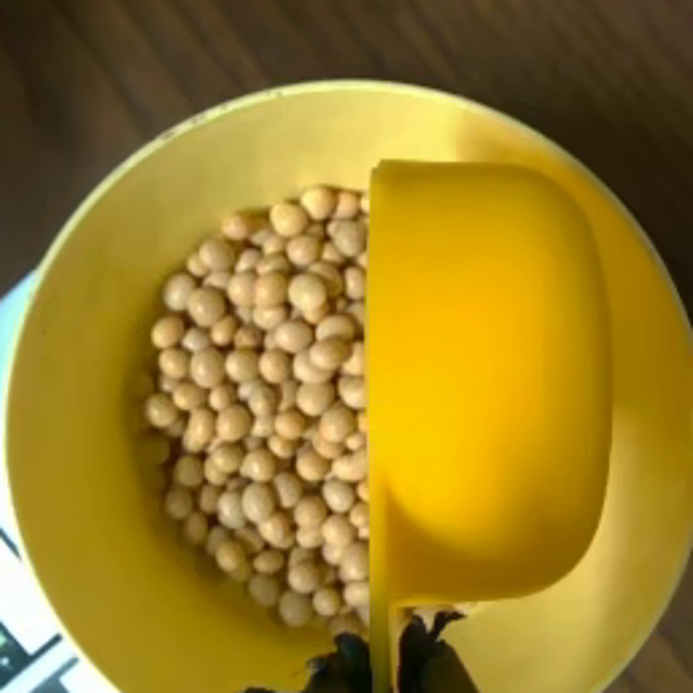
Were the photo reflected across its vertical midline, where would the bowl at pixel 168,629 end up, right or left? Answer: right
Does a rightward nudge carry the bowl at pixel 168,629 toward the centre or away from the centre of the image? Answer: toward the centre
